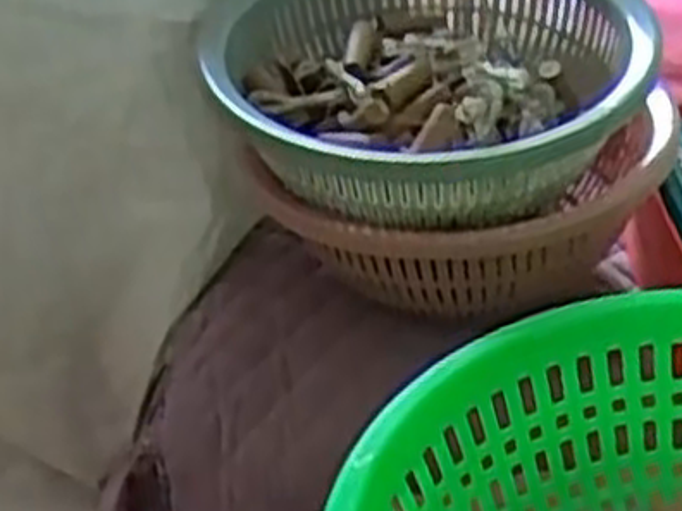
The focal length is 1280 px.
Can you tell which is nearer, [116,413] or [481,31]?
[481,31]

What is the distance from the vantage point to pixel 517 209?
2.430ft

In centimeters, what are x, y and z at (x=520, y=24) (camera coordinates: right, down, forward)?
(12.0, -15.4, 85.0)

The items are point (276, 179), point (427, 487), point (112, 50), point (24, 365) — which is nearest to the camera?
point (427, 487)

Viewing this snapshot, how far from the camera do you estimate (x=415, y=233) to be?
2.420 ft

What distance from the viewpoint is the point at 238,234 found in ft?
2.976

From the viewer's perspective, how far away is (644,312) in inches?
25.05

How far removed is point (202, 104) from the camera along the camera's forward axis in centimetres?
81.8

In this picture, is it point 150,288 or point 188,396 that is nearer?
point 188,396

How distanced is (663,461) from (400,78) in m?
0.288

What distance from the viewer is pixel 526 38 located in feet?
2.762

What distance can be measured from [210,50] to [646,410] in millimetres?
393

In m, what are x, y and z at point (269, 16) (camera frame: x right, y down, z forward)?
(-0.046, -0.156, 0.846)

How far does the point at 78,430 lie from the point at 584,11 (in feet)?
1.564

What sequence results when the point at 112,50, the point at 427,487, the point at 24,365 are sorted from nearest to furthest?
the point at 427,487 → the point at 112,50 → the point at 24,365

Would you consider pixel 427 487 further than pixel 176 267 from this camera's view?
No

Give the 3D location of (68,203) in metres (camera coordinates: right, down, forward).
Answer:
(-0.180, -0.034, 0.873)

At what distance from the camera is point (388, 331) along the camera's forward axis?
82.4cm

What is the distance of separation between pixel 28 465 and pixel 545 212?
1.603ft

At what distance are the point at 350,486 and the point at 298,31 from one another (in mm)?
397

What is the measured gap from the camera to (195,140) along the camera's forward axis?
83.2 cm

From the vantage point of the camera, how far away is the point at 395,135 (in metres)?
0.767

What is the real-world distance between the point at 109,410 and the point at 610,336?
0.453 meters
